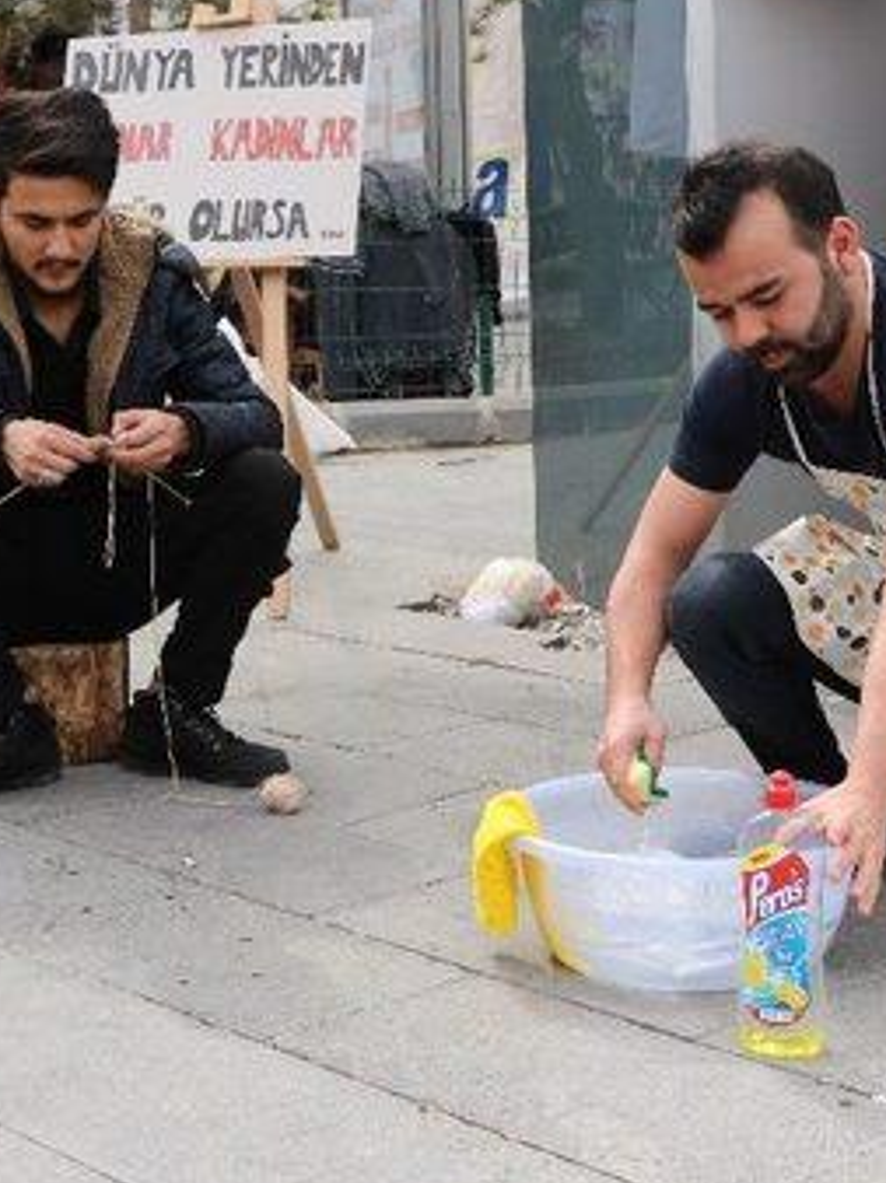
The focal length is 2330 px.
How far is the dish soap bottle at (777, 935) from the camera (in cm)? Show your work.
Edges: (783, 773), (781, 1061)
Physical span ≈ 34.8 cm
Span in pixels = √((783 - 781)² + (1061 - 773)²) = 288 px
Distance = focal length × physical span / span in pixels = 2330 × 34.8 / 288 = 281.5 cm
